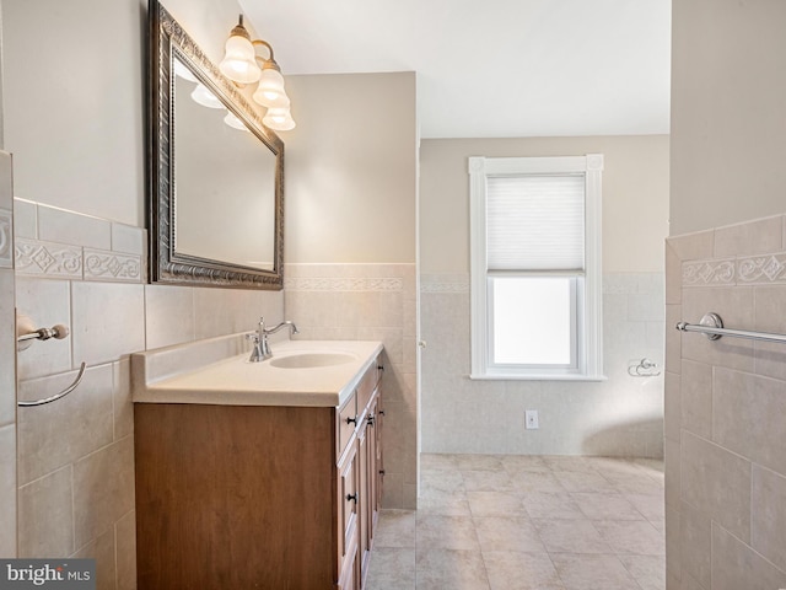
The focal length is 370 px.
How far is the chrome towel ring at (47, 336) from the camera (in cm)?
69.2
